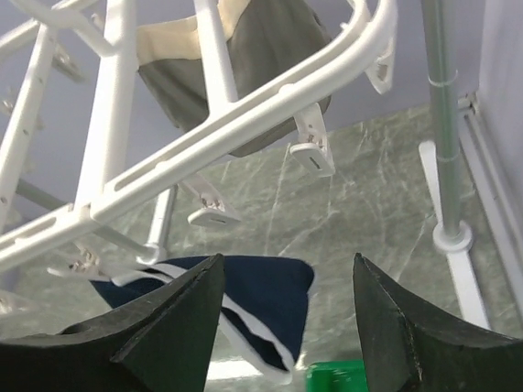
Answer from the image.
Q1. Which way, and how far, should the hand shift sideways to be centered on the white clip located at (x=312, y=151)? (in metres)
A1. Right: 0.011 metres

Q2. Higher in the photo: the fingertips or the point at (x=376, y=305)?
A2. The fingertips

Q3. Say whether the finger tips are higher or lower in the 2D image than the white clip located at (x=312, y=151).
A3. Lower

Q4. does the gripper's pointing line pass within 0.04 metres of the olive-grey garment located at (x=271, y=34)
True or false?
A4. False

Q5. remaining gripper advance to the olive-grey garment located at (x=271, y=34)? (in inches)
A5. 14.9 inches

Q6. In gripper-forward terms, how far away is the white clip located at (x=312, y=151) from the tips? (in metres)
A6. 0.062 metres

